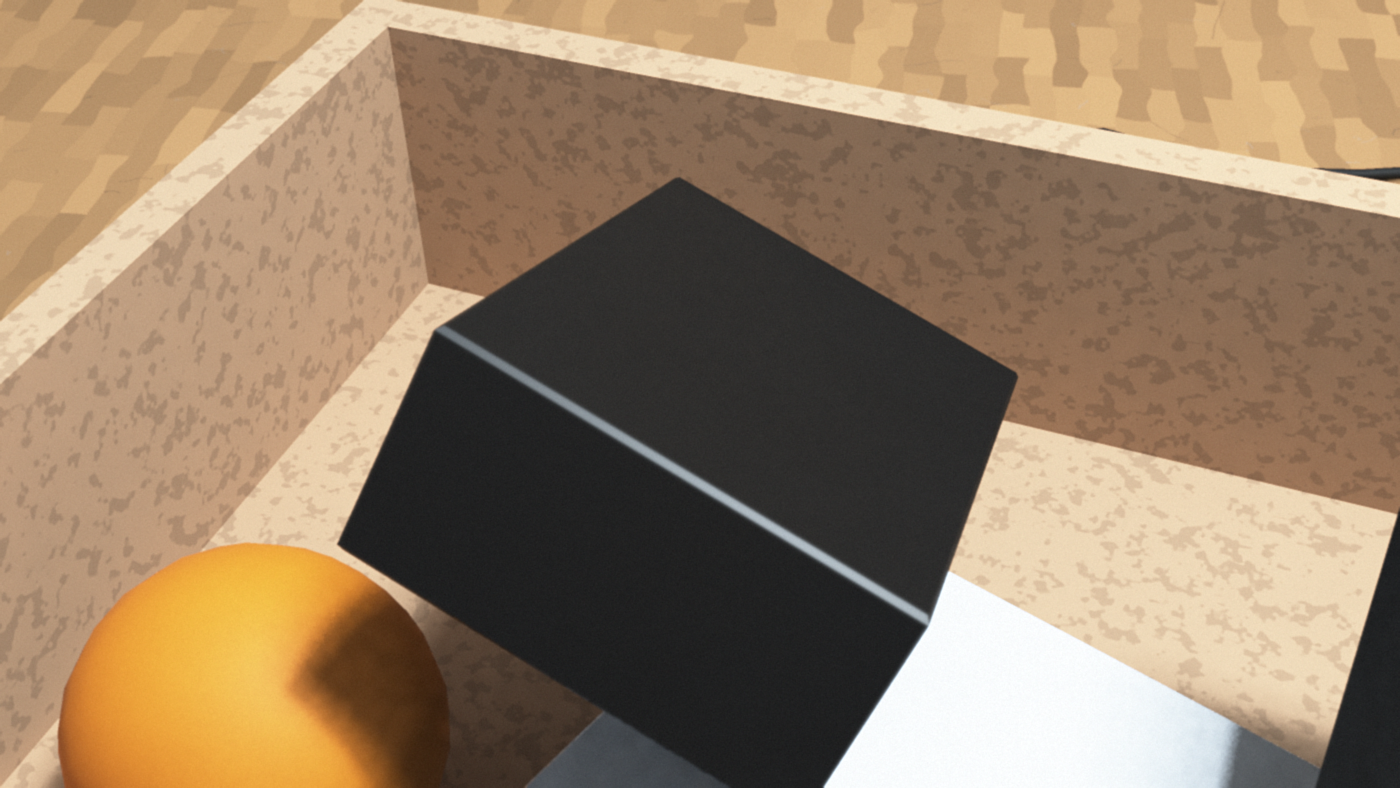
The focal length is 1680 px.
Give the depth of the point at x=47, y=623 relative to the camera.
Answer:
0.310 m
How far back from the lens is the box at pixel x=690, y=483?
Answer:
0.207 m
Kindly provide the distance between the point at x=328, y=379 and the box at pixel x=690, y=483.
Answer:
0.199 m
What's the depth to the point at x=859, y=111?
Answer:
0.344 m
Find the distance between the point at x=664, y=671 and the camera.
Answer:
0.216 m
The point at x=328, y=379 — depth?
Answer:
0.386 m
